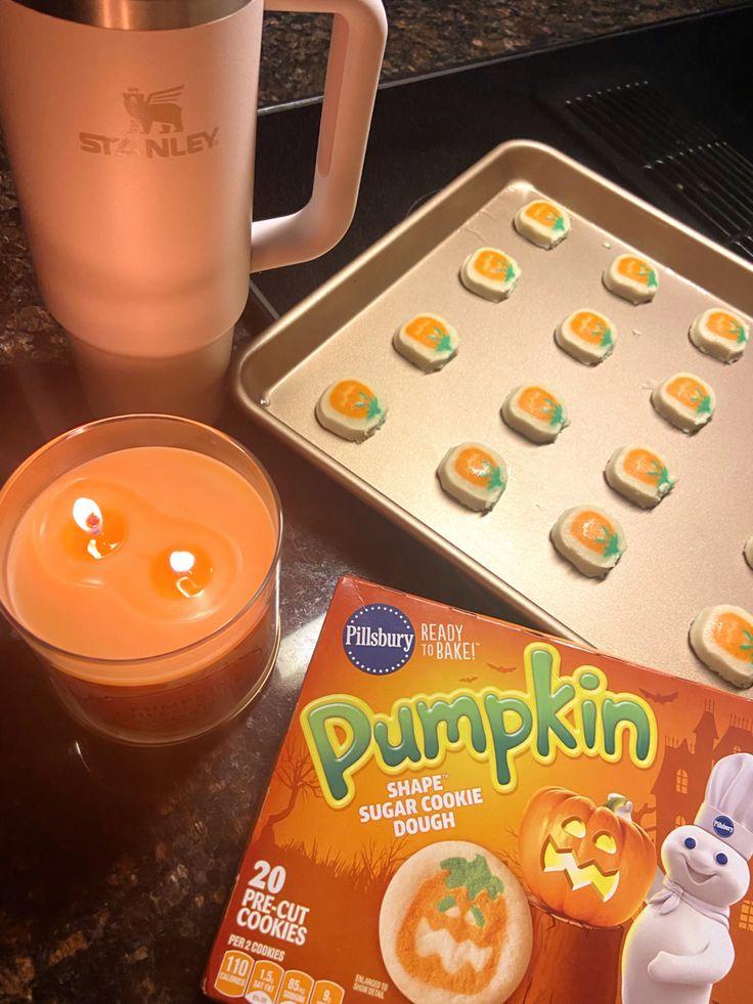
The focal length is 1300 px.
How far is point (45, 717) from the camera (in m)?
0.498
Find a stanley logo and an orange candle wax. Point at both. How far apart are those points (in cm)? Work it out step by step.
Stanley logo: at (151, 129), depth: about 42.8 cm
Orange candle wax: at (138, 553), depth: about 46.4 cm
Gap across the image: about 14.1 cm
Depth gap = 46.4 - 42.8 = 3.6 cm
Straight-line distance = sqrt(gap across the image^2 + depth gap^2) = sqrt(14.1^2 + 3.6^2) = 14.6 cm
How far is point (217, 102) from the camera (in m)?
0.432
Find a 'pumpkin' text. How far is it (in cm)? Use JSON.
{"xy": [479, 728], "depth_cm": 48.7}
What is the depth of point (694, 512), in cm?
63.0
